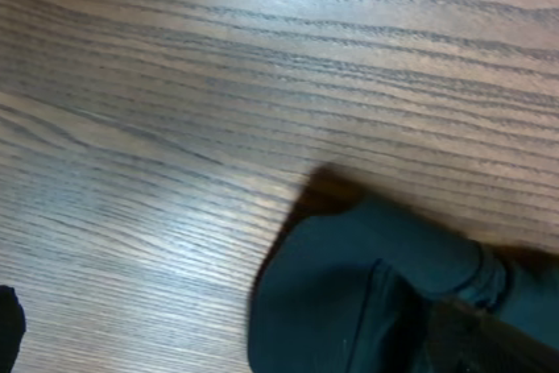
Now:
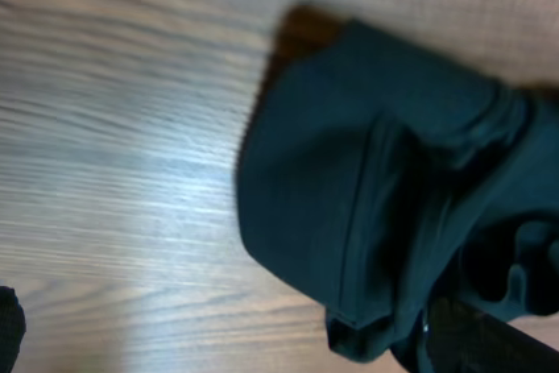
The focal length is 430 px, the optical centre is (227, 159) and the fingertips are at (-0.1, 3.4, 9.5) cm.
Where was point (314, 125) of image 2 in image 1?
[324, 264]
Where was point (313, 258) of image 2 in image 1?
out of view
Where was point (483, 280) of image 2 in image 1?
out of view
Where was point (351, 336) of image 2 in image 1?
out of view
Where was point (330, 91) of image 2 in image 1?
[341, 239]
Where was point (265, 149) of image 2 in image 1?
[280, 278]
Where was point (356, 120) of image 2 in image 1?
[360, 261]
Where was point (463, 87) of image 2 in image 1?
[452, 258]
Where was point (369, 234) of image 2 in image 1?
[367, 369]
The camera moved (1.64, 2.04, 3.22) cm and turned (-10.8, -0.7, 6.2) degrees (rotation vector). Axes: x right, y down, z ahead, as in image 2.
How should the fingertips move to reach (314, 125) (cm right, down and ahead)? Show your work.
In image 1: (324, 264)
Lens distortion: small
Corrected for the turn = (324, 264) rotated by (10.8, 0.7, -6.2) degrees = (333, 170)
Disparity in y = 170 - 125 = 45 px
Pixels from centre = 170 - 159 = 11 px
Depth = (focal length * move down - pixels from centre * move ahead) / disparity = (430 * 2.04 - 11 * 3.22) / 45 = (877.2 - 35.42) / 45 = 841.78 / 45 = 18.7 cm
Right of the camera = (x - centre x) * depth / focal length = (314 - 227) * 18.7 / 430 = 3.8 cm
Down from the camera = (y - centre y) * depth / focal length = (125 - 159) * 18.7 / 430 = -1.5 cm
Offset = (right, down, depth) - fingertips = (3.8, -1.5, 18.7) - (-0.1, 3.4, 9.5) = (3.9, -4.9, 9.2) cm
If I closed now, would that point be between the fingertips? no
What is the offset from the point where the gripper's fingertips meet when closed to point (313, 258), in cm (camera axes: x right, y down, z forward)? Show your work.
In image 1: out of view, so can't triangulate
Depth by eye: about 20.1 cm
Right of the camera = (x - centre x) * depth / focal length = (313 - 227) * 20.1 / 430 = 4.0 cm
Down from the camera = (y - centre y) * depth / focal length = (258 - 159) * 20.1 / 430 = 4.6 cm
Offset = (right, down, depth) - fingertips = (4.0, 4.6, 20.1) - (-0.1, 3.4, 9.5) = (4.1, 1.2, 10.6) cm
If I closed now, would that point be between the fingertips? no
